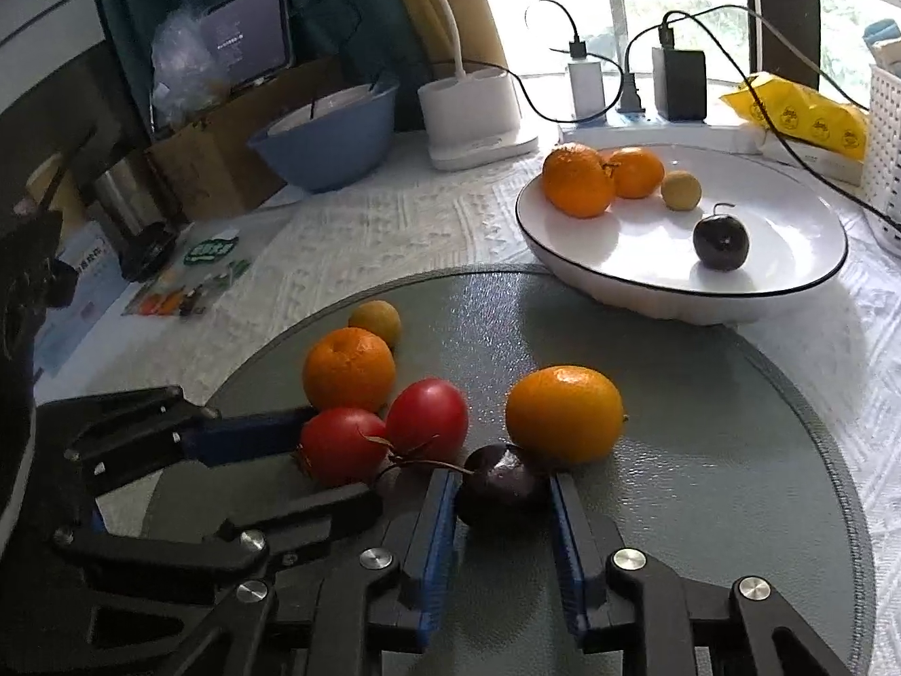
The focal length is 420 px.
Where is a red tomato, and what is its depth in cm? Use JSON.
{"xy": [428, 414], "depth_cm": 13.3}
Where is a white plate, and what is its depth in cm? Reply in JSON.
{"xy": [635, 258], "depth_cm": 19.6}
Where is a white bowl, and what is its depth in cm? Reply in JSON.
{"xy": [326, 105], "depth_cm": 37.1}
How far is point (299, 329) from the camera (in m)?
0.223
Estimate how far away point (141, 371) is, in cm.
24.1
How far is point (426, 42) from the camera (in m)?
0.344
